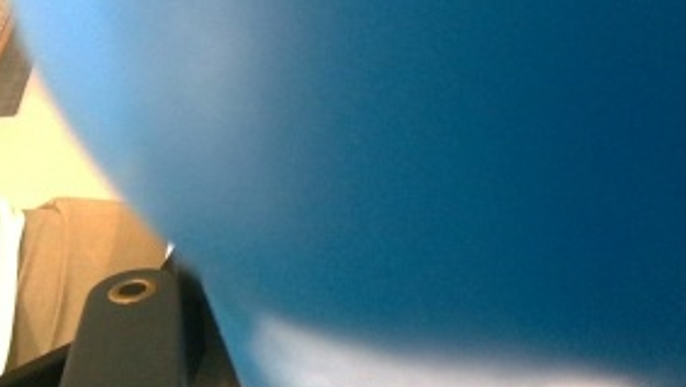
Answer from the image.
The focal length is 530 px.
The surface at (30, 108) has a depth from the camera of 120.4 centimetres.
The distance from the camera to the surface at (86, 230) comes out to 42.9 centimetres.
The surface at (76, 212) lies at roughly 44.3 centimetres from the camera.
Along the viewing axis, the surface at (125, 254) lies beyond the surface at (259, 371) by 34.9 centimetres.
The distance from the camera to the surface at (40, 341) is 39.2 centimetres.
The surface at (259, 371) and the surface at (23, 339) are 38.4 centimetres apart.
